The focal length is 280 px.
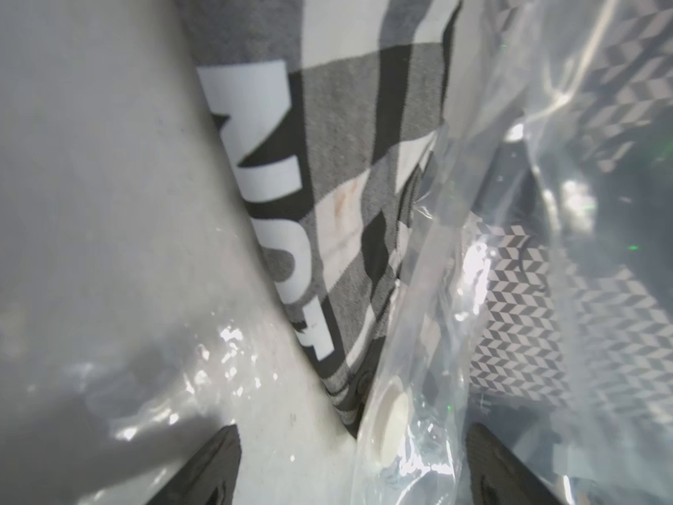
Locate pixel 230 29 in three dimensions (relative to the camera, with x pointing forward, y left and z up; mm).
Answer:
(59, 22, 44)

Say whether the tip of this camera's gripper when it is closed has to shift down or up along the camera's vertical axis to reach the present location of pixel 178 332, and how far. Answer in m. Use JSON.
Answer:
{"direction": "up", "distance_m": 0.030}

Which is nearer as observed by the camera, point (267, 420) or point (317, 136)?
point (317, 136)

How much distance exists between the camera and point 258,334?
111 millimetres

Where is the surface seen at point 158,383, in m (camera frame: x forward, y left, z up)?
(0.076, 0.050, -0.034)

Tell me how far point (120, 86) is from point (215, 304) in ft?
0.194

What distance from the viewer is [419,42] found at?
12.8cm

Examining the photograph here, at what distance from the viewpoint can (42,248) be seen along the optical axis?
5.2 centimetres

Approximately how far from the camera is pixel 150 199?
6.8cm

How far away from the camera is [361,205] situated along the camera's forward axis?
12.9 cm

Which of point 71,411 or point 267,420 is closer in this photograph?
point 71,411

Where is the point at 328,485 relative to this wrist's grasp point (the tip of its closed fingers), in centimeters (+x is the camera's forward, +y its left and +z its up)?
(8.2, 0.1, -8.6)

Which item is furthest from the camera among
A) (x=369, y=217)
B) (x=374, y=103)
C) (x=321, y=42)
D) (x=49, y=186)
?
(x=369, y=217)

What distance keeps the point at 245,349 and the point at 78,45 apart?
0.090 metres

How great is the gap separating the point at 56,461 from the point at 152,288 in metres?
0.038

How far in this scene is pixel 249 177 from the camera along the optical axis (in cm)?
7.9

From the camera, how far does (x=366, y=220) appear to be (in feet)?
0.452

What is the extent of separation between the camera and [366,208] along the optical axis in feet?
0.441

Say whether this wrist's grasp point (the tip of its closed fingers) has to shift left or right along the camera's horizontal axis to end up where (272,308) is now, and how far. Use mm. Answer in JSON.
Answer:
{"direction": "left", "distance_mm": 23}

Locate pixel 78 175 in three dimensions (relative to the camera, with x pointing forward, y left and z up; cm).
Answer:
(5.5, 5.3, 1.5)

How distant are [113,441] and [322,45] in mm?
110

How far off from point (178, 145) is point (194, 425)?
0.262 ft

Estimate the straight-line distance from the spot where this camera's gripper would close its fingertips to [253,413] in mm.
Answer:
35

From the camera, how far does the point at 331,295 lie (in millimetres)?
127

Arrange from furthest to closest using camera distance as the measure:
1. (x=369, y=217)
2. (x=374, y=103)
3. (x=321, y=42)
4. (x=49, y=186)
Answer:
1. (x=369, y=217)
2. (x=374, y=103)
3. (x=321, y=42)
4. (x=49, y=186)

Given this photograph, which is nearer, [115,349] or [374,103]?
[115,349]

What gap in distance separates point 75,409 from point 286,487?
0.372ft
